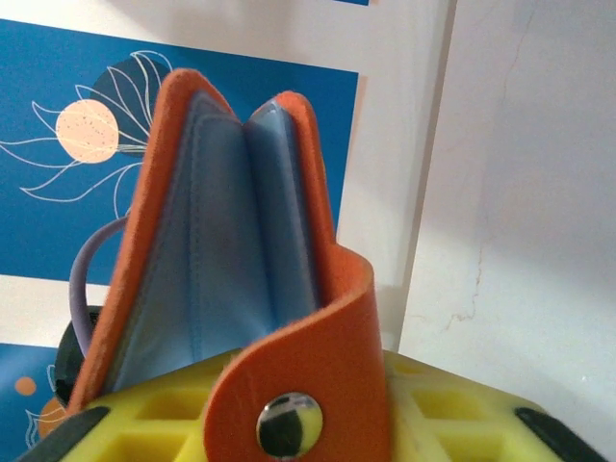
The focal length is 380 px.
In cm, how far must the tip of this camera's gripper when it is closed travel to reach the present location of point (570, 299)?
28.8

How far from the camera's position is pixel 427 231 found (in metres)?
0.589

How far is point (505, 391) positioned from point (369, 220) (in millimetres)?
364

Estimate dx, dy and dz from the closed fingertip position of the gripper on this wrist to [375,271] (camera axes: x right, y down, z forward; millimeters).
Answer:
(124, 40, 589)

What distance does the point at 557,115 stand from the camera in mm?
334

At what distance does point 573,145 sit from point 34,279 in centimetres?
76.7

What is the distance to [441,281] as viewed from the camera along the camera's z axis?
1.715 ft

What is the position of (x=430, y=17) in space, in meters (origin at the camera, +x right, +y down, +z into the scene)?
(0.211, -0.361, 0.634)

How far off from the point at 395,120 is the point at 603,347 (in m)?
0.478

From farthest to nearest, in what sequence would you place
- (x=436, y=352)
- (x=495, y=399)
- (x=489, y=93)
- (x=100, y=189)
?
(x=100, y=189) > (x=436, y=352) > (x=489, y=93) > (x=495, y=399)

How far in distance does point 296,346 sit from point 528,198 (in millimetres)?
372

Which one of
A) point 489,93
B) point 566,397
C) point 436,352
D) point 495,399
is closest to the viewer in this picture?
point 495,399

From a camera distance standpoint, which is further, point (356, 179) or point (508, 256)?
point (356, 179)

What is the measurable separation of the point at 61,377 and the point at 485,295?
0.391 metres

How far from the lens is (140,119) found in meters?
0.612

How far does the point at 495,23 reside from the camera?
457mm

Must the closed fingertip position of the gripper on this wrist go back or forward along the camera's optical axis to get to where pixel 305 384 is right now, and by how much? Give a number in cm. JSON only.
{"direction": "back", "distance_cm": 3.5}

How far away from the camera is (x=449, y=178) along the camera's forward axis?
1.765 ft

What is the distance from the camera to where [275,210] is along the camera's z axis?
0.096 meters

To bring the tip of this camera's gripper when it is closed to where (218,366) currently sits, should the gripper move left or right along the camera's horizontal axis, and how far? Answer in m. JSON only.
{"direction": "left", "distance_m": 0.020}

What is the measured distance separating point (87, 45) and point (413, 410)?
0.717 meters

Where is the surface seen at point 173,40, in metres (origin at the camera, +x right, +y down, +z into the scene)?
(-0.213, -0.305, 0.602)

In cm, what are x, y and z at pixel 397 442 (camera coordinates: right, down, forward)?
(1.5, 3.4, 6.1)

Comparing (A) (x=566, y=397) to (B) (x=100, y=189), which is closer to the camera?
(A) (x=566, y=397)

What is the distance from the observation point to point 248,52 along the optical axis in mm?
616

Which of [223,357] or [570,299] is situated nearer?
[223,357]

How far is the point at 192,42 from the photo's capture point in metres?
0.606
